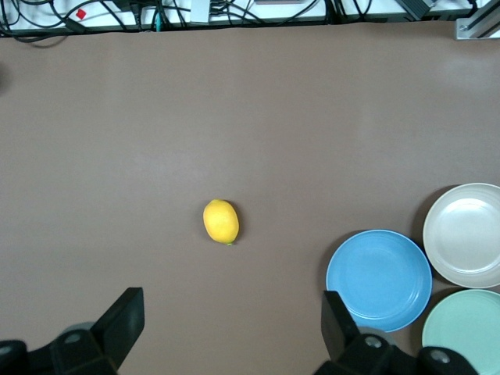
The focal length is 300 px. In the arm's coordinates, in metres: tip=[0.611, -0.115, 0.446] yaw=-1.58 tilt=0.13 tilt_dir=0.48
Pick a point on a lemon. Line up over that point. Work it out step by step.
Lemon: at (221, 221)
Where the gripper would land: (262, 228)
Gap right in the image ≈ -0.073 m
Gap up in the image ≈ 0.018 m
Image right, in the arm's axes = (cos(yaw), sin(yaw)) = (cos(-1.58), sin(-1.58)) = (-0.009, -1.000)
Image up, in the arm's axes = (-sin(yaw), cos(yaw)) = (1.000, -0.009)
Move = gap right × image right + gap up × image up = -0.073 × (-0.009, -1.000) + 0.018 × (1.000, -0.009) = (0.019, 0.073) m
New position = tip + move = (0.611, -0.115) + (0.019, 0.073) = (0.630, -0.042) m
Length of the move = √(0.019² + 0.073²) = 0.075 m
Lined up before moving (within 0.02 m)? 0.075 ≥ 0.02, so no
